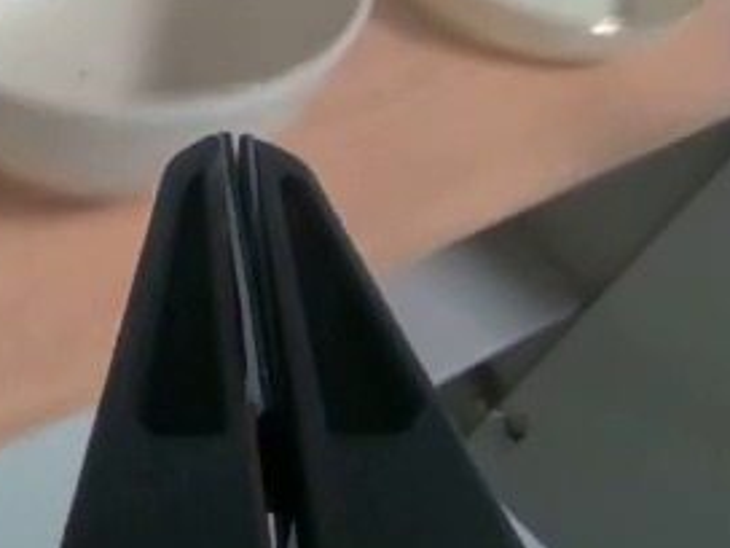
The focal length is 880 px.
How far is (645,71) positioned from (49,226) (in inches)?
10.43

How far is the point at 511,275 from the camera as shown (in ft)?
2.612

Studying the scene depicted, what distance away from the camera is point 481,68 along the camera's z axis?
356mm

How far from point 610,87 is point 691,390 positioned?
0.455 metres

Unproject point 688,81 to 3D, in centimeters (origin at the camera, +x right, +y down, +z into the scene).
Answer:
(13.4, -8.3, 40.5)

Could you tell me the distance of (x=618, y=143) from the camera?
0.365 metres

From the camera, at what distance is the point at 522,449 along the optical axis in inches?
36.62

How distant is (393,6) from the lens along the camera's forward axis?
35.5 centimetres

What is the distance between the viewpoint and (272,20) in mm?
301

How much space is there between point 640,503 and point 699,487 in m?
0.067

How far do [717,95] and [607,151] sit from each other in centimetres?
8.0

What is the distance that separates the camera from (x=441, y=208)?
31.2 centimetres

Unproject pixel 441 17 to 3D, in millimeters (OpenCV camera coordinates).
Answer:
(29, -102, 356)

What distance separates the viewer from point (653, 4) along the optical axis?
404 mm

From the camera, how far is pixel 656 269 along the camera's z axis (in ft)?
2.426

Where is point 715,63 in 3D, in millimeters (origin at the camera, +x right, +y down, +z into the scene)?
(150, -93, 420)
